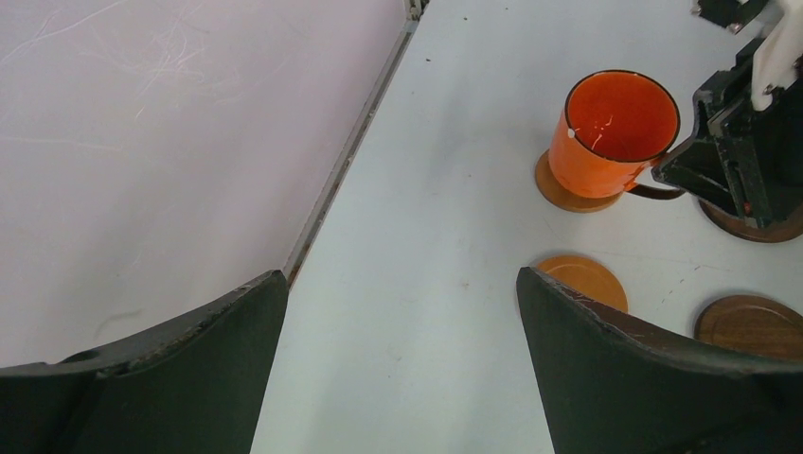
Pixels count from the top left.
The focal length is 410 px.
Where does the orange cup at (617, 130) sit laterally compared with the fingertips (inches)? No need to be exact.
Right: 8 inches.
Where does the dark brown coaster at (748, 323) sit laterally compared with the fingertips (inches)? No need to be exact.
Right: 11 inches.
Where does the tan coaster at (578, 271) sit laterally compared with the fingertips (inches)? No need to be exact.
Right: 6 inches.
